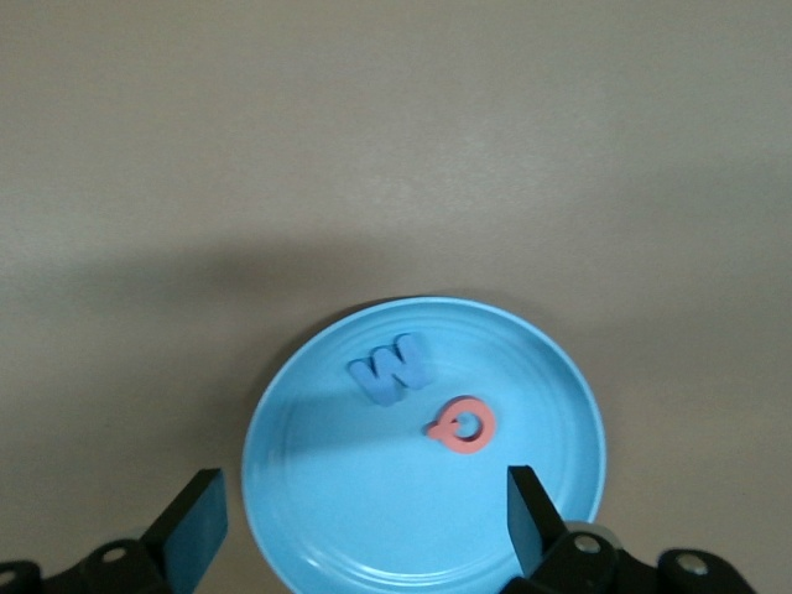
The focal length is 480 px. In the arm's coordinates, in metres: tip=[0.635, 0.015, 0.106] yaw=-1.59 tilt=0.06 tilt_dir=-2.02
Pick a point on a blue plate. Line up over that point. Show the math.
Blue plate: at (361, 504)
Going straight down, the gripper lands at: (367, 383)
Gap right in the image ≈ -0.006 m
Gap up in the image ≈ -0.076 m
Image right, in the arm's axes = (cos(yaw), sin(yaw)) = (cos(-1.59), sin(-1.59)) = (-0.019, -1.000)
Image up, in the arm's axes = (-sin(yaw), cos(yaw)) = (1.000, -0.019)
Move = gap right × image right + gap up × image up = -0.006 × (-0.019, -1.000) + (-0.076) × (1.000, -0.019) = (-0.076, 0.007) m
New position = tip + move = (0.635, 0.015) + (-0.076, 0.007) = (0.559, 0.022) m
Length of the move = √((-0.076)² + 0.007²) = 0.076 m
Lined up before moving (within 0.02 m)? 0.076 ≥ 0.02, so no
